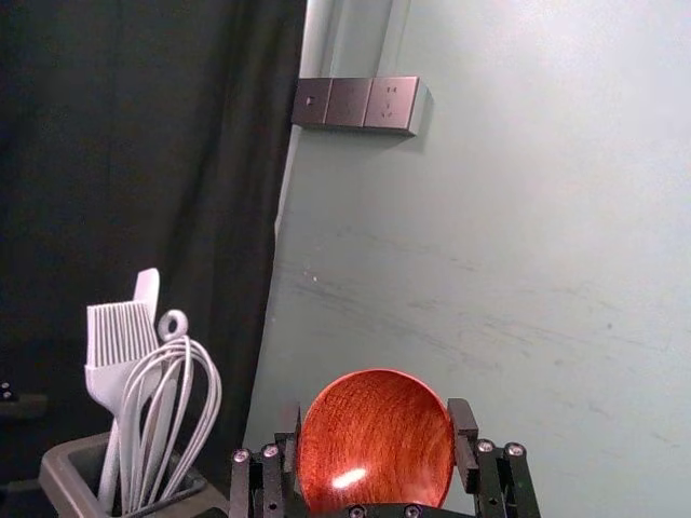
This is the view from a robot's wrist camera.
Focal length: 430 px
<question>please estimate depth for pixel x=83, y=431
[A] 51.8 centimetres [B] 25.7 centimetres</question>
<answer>[A]</answer>
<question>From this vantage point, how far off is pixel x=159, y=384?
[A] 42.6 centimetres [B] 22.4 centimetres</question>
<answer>[B]</answer>
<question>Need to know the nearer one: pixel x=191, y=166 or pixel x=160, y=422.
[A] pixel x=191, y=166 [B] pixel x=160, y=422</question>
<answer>[B]</answer>
